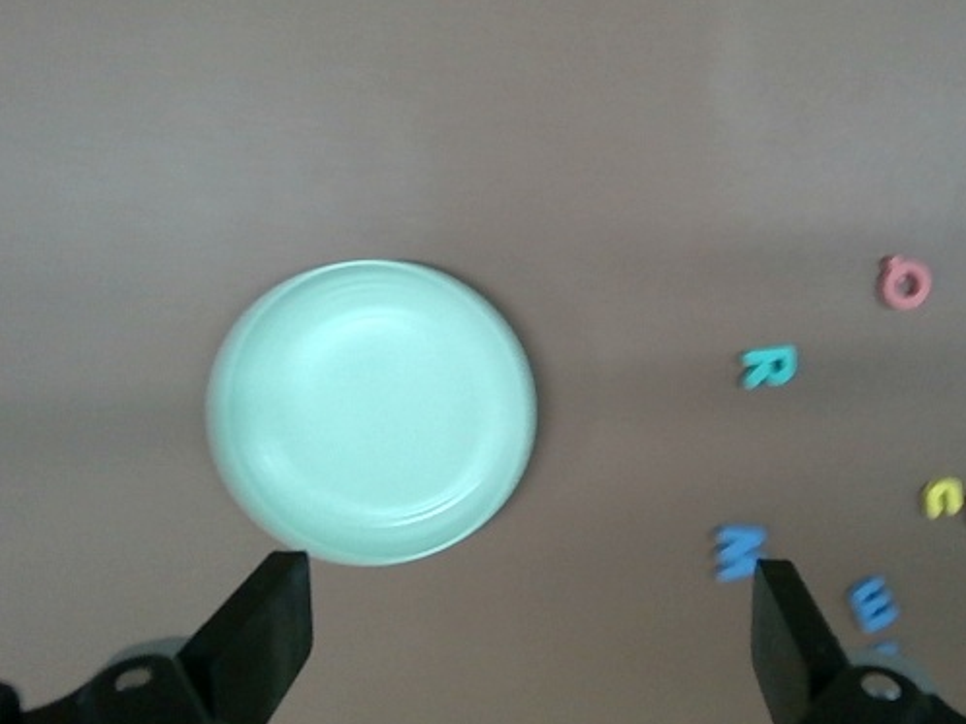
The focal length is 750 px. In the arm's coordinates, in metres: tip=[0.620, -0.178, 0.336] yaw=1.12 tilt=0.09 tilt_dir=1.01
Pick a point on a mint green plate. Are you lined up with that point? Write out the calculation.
Mint green plate: at (373, 389)
Spot straight below the gripper: (518, 360)
Gap right in the image ≈ -0.096 m
Gap up in the image ≈ -0.020 m
Image right, in the arm's axes = (cos(yaw), sin(yaw)) = (cos(1.12), sin(1.12)) = (0.436, 0.900)
Image up, in the arm's axes = (-sin(yaw), cos(yaw)) = (-0.900, 0.436)
Move = gap right * image right + gap up * image up = -0.096 * (0.436, 0.900) + (-0.020) * (-0.900, 0.436) = (-0.024, -0.095) m
New position = tip + move = (0.620, -0.178) + (-0.024, -0.095) = (0.596, -0.273) m
Length of the move = sqrt((-0.024)^2 + (-0.095)^2) = 0.098 m
Lined up (within 0.02 m)? 0.098 >= 0.02, so no
